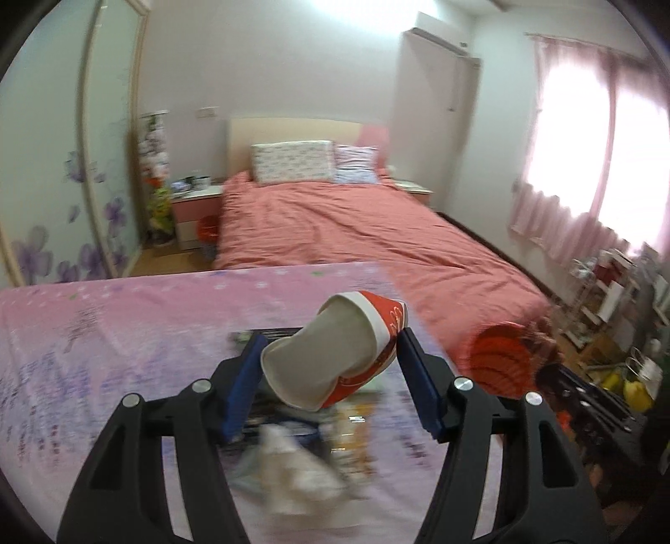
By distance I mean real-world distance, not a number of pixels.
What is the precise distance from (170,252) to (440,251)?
203.6 centimetres

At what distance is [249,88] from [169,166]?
953mm

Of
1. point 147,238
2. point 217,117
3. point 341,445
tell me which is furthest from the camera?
point 147,238

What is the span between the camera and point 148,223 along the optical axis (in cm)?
187.9

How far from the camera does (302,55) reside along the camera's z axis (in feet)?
5.318

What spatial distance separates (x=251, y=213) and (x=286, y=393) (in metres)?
1.423

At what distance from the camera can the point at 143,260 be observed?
1.709 meters

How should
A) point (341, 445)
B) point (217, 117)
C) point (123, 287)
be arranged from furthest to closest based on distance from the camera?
1. point (217, 117)
2. point (123, 287)
3. point (341, 445)

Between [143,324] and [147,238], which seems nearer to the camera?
[143,324]

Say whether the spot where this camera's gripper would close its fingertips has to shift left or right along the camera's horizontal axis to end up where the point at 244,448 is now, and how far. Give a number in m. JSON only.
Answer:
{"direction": "left", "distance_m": 0.089}

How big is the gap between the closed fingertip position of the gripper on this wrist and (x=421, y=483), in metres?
0.227

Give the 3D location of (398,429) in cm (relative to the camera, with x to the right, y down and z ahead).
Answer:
(7.7, 18.6, 25.8)

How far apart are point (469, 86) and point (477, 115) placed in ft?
1.398

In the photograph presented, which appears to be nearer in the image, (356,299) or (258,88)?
(356,299)

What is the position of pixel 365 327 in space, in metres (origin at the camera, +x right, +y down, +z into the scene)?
(0.013, 0.022, 0.100)

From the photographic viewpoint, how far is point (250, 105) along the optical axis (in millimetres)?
1757

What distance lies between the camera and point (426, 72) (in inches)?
79.02

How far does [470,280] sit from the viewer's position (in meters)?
1.045

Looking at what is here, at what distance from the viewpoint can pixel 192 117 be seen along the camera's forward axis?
5.318 ft

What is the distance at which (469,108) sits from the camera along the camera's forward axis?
2341 mm

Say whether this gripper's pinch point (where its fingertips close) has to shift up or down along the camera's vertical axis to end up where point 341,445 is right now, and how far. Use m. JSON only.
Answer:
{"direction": "down", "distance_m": 0.141}

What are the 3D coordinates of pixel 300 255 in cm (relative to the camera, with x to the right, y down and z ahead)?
(-13.8, -7.5, 106.5)

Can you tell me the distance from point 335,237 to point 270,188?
850 millimetres

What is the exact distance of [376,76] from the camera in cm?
192.6

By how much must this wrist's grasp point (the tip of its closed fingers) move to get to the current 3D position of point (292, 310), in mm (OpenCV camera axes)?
(-66, 26, 285)

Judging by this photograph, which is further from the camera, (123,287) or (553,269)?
(553,269)

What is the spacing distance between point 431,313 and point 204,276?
708 millimetres
